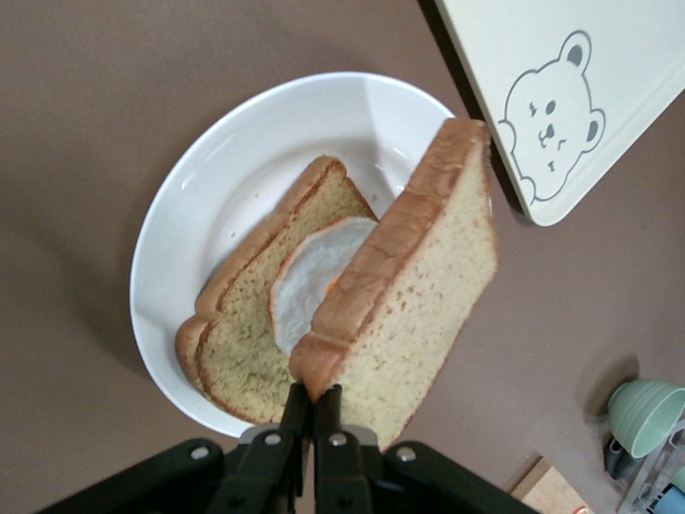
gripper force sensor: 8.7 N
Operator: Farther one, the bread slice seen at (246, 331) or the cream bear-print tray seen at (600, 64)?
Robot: the cream bear-print tray
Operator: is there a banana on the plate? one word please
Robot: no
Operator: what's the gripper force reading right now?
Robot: the gripper force sensor reads 8.7 N.
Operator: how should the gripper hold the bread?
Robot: gently, so it doesn't get squashed
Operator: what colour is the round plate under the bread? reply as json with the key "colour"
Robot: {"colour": "white"}
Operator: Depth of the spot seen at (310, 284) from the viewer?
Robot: 225 millimeters
